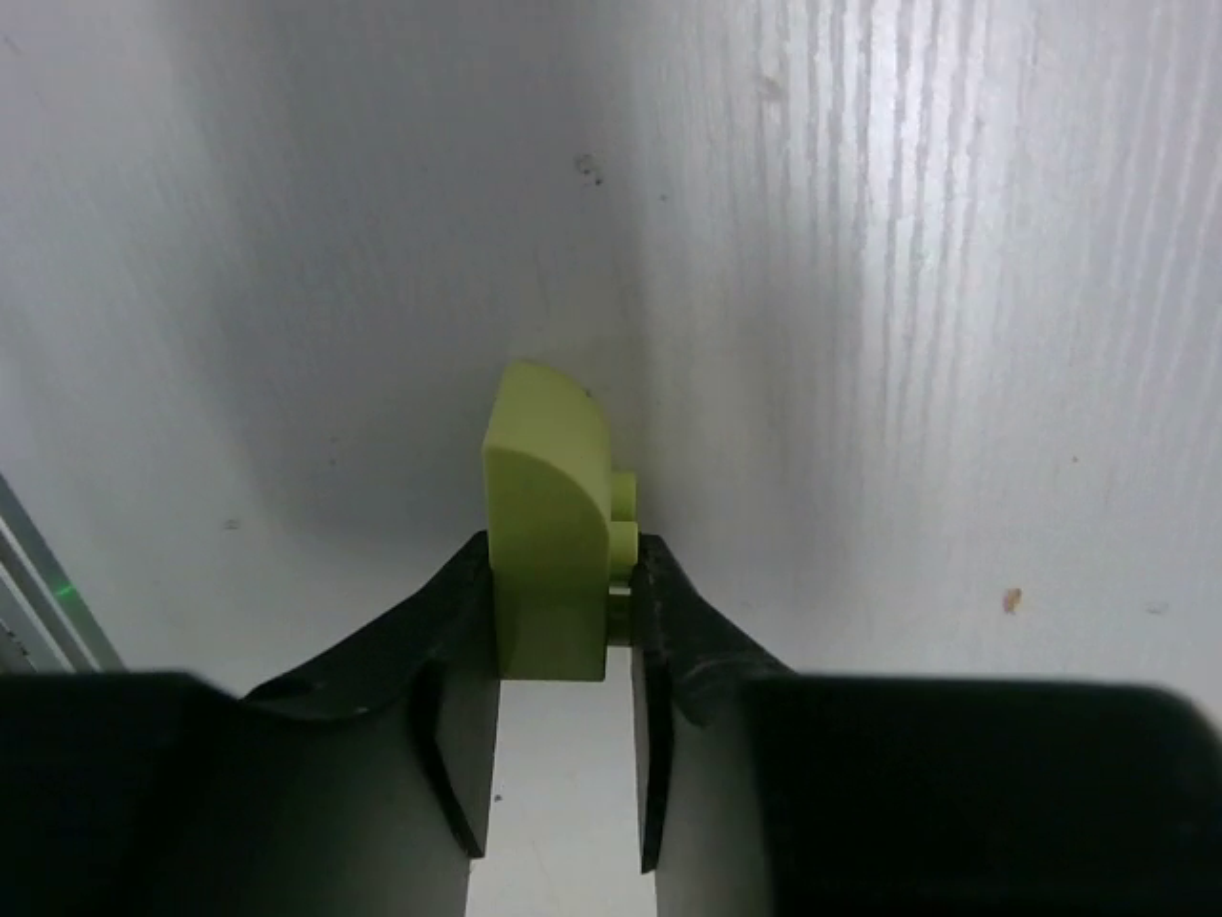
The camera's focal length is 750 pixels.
Q1. How far back from the lens is the pale yellow-green lego?
A1. 119mm, roughly.

Q2. Can you estimate how long the pale yellow-green lego is?
A2. About 55mm.

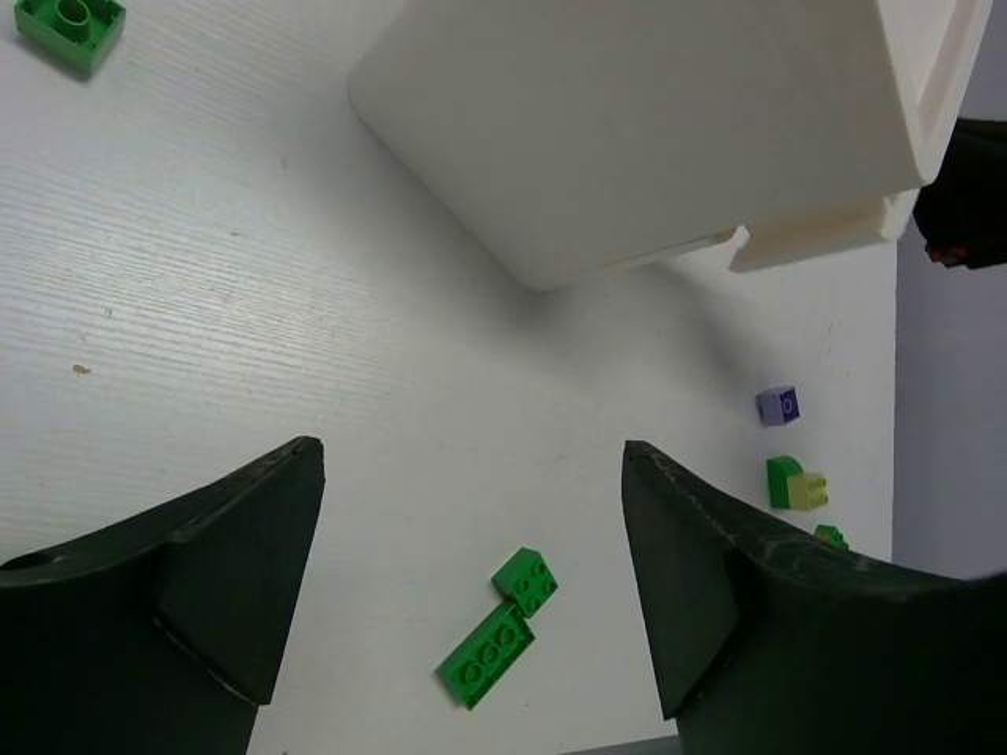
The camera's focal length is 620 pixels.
Q3. How far back from the lens is the purple lego at (778, 401)?
A3. 589mm, roughly.

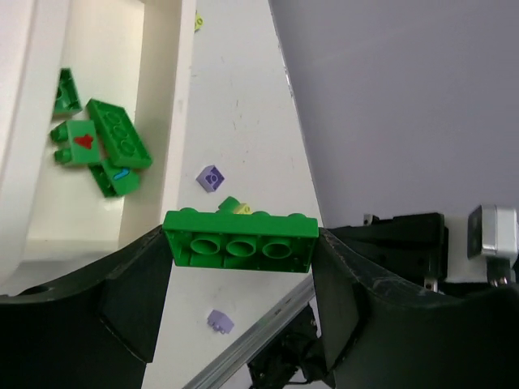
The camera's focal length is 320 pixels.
Q4. How far back from the lens is the dark green lego at (125, 147)?
A4. 257mm, roughly.

